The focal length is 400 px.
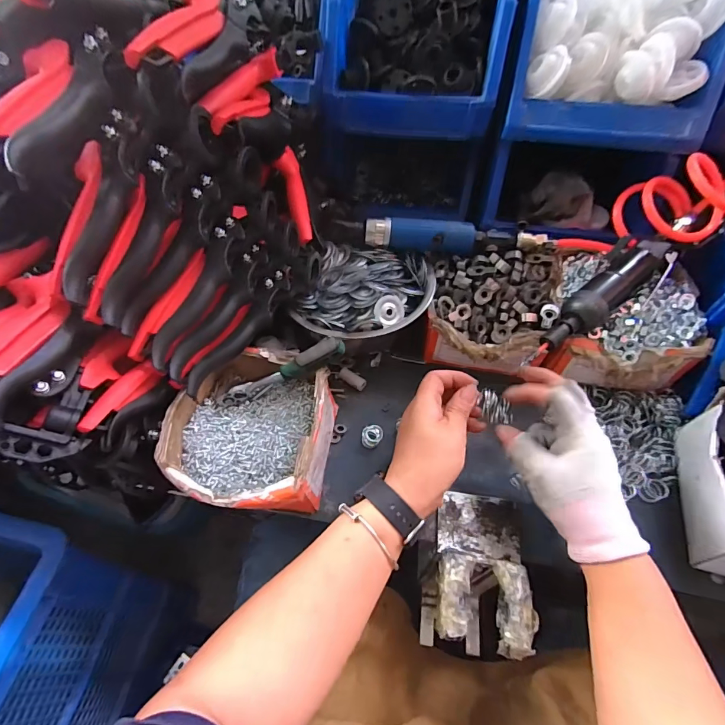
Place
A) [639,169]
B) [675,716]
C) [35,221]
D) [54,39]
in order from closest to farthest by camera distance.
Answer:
1. [675,716]
2. [54,39]
3. [35,221]
4. [639,169]

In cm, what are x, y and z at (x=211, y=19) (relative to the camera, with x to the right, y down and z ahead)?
(-13.9, -30.9, 37.1)

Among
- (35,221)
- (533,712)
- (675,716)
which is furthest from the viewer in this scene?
(533,712)

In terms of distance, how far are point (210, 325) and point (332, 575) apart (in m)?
0.255

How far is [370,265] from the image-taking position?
48.3 centimetres

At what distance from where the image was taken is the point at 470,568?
343mm

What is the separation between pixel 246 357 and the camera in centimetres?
42.7

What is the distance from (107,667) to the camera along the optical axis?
555 millimetres

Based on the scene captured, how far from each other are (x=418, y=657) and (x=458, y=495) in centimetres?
24.5

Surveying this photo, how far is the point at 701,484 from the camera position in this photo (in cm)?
36.9

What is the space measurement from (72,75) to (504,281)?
441 mm

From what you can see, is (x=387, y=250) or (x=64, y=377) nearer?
(x=64, y=377)

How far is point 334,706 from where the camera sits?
39.8 cm

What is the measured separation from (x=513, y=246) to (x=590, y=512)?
306 mm

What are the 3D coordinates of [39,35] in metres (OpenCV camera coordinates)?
(-0.257, -0.259, 0.316)

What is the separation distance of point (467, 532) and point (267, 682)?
212mm

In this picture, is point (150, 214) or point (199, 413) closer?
point (150, 214)

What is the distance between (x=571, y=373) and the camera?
1.534ft

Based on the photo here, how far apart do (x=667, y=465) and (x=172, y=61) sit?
582 millimetres

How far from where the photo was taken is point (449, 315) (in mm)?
456

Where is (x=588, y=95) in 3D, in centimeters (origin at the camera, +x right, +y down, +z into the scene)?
(24.3, -28.7, 46.9)

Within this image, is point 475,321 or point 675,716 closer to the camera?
point 675,716

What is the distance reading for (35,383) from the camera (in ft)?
1.028
